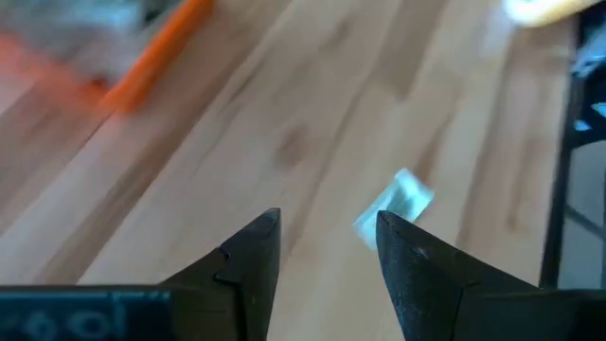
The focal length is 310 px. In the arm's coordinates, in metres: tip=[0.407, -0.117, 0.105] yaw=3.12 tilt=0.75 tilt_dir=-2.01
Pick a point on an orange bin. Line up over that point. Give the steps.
Orange bin: pixel (22, 62)
Going straight down, the gripper lands at: (265, 250)
Error right in the picture ≈ -0.153 m
Error up in the picture ≈ 0.106 m
Picture right, in the arm's axes = (cos(yaw), sin(yaw)) = (cos(3.12), sin(3.12)) = (-1.000, 0.022)
Picture up, in the arm's axes = (-sin(yaw), cos(yaw)) = (-0.022, -1.000)
Move = error right · picture right + error up · picture up = -0.153 · (-1.000, 0.022) + 0.106 · (-0.022, -1.000) = (0.151, -0.109) m
Target = tip + move = (0.407, -0.117) + (0.151, -0.109) = (0.558, -0.226) m
Distance to move = √(0.151² + (-0.109)²) = 0.186 m
Lined up to begin with (within 0.02 m)? 0.186 ≥ 0.02, so no
